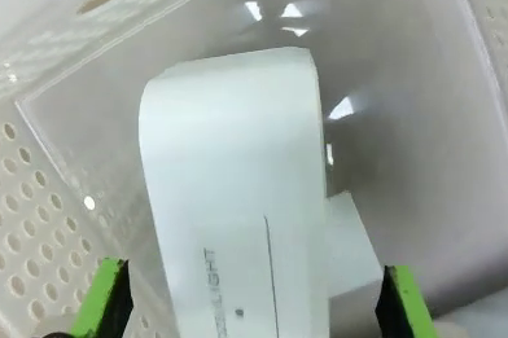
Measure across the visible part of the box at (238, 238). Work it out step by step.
Actual size ~ 4.6 cm
Edges: (158, 243), (324, 233)
Size in the image = sqrt((324 - 158)**2 + (243 - 233)**2) = 166 px
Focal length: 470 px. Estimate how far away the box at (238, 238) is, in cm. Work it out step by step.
Depth = focal length * actual size / size in the image = 470 * 4.6 / 166 = 13.0 cm
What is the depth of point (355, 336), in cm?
21.9
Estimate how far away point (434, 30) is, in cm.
17.4
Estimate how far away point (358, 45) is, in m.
0.18
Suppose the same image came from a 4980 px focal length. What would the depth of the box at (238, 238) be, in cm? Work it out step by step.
Depth = focal length * actual size / size in the image = 4980 * 4.6 / 166 = 138.0 cm
